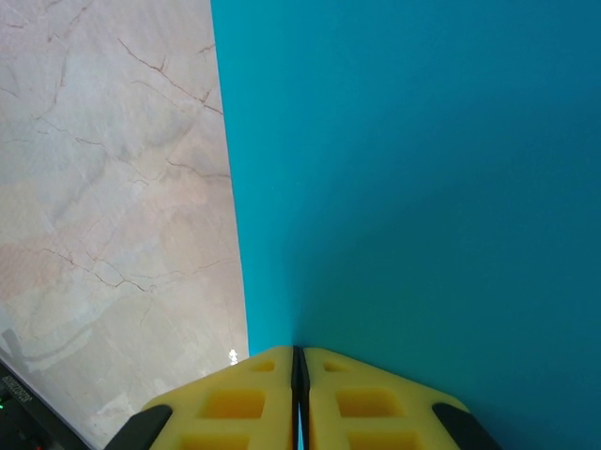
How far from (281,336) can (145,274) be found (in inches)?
2.30

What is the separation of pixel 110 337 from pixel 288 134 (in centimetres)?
13.9

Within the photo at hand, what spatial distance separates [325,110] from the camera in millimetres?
64

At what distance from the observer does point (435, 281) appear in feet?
0.206

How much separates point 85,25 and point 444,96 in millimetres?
93

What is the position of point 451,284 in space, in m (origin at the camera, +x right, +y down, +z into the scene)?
(0.026, 0.010, 0.061)

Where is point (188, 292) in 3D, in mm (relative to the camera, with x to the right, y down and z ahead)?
(-33, 20, 112)

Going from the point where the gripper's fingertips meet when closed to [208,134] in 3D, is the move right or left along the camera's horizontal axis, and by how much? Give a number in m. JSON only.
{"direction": "left", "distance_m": 0.021}

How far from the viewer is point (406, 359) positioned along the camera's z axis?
71mm

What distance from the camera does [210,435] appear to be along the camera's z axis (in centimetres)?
5.6

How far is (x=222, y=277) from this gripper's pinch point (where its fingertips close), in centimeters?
3.1

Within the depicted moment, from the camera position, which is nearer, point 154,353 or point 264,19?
point 264,19

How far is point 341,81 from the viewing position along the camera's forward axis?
0.199ft

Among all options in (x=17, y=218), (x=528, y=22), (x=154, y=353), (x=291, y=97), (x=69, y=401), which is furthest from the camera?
(x=69, y=401)

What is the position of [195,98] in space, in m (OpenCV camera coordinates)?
(-0.022, -0.029, 0.082)

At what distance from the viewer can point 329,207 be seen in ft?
0.230

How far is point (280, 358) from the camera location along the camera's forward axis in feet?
0.265

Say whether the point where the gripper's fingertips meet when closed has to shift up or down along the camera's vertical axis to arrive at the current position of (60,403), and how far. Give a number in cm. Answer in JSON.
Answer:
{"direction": "down", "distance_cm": 9.2}

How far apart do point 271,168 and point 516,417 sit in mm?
62

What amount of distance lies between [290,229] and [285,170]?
0.041 feet

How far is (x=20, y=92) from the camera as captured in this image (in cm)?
12.9

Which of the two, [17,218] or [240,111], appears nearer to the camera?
[240,111]

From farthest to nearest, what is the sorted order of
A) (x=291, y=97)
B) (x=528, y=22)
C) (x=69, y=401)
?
(x=69, y=401) → (x=291, y=97) → (x=528, y=22)

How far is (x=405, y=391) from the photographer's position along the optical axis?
67 mm

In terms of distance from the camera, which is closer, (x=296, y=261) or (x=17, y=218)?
(x=296, y=261)

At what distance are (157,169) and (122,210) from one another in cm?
2.8

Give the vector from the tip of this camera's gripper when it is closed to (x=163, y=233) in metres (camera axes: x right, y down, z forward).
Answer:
(-0.040, -0.033, 0.016)
